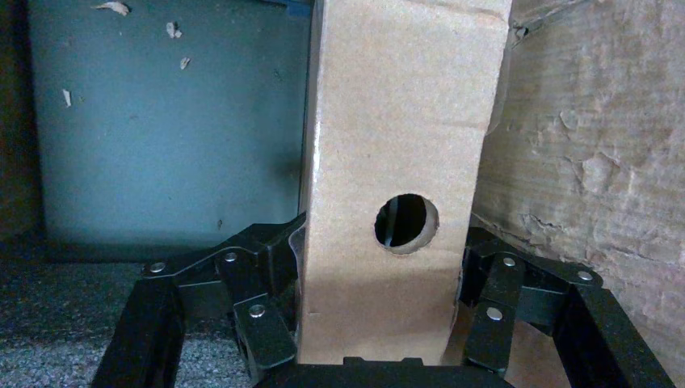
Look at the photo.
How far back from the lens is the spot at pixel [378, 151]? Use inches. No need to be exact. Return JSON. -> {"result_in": 4}
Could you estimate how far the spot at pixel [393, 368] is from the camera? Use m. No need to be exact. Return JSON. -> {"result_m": 0.07}
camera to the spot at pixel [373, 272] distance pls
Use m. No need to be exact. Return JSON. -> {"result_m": 0.12}
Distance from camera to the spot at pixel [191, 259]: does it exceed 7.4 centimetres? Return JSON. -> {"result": true}
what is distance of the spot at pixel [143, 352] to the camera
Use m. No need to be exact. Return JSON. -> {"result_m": 0.07}
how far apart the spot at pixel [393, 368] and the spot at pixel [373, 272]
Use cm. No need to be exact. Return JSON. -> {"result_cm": 5}
